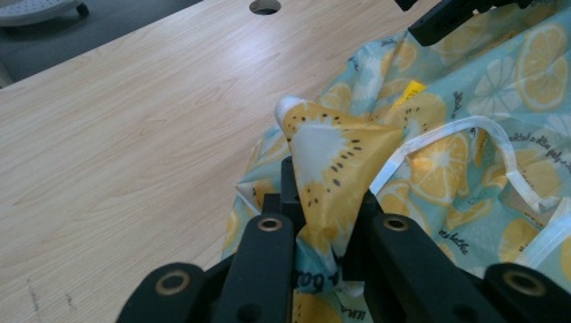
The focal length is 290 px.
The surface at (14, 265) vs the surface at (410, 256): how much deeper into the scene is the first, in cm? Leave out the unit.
17.8
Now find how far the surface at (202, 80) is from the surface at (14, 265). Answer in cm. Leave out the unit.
25.4
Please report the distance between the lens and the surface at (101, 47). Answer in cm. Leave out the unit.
40.3
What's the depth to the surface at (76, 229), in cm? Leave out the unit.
25.7
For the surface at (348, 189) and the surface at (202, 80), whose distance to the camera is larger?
surface at (202, 80)
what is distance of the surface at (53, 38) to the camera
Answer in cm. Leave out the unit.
138.7
